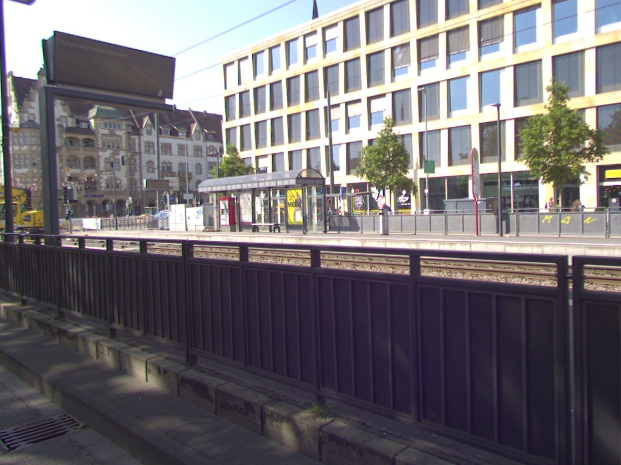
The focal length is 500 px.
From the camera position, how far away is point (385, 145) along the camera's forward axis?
1371 inches

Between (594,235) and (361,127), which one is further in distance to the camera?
(361,127)

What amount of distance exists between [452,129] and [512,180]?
6.20 meters

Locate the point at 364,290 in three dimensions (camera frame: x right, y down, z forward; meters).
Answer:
(0.73, 0.75, 6.69)

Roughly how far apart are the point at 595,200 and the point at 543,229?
18.3 m

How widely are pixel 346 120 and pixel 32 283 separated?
42.0 meters

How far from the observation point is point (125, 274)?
4.60 metres

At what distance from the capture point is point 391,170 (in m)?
35.4

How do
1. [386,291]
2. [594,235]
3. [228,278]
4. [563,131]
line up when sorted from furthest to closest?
[563,131] → [594,235] → [228,278] → [386,291]

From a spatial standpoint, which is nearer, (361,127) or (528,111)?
(528,111)

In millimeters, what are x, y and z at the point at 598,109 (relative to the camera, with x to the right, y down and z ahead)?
(18515, -7710, 31019)

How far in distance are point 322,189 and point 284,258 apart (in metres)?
8.40

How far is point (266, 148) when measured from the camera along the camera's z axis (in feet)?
179

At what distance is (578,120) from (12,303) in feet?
91.4

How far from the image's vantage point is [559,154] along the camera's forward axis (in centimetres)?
2669

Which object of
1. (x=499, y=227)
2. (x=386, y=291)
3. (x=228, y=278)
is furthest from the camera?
(x=499, y=227)

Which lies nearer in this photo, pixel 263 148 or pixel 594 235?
pixel 594 235

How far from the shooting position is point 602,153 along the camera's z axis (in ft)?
85.9

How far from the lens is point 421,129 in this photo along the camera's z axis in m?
40.3

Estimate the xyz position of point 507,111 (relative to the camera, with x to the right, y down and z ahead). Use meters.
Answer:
(14.19, -8.43, 35.04)

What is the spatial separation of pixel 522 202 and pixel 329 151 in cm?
2468

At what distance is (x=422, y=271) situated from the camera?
1214cm

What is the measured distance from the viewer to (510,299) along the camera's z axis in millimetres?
5561
